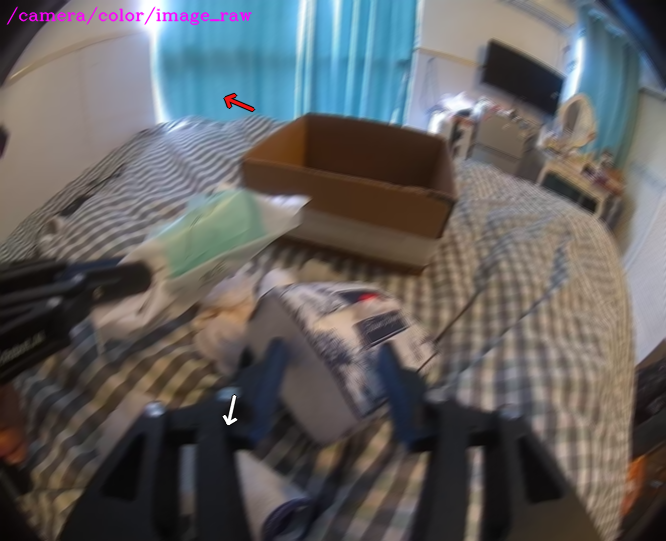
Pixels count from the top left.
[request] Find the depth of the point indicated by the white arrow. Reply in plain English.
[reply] Depth: 6.4 cm.
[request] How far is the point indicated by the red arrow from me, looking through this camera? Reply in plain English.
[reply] That's 111.0 cm.
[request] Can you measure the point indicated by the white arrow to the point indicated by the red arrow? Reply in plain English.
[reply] Roughly 161.7 cm in a straight line.
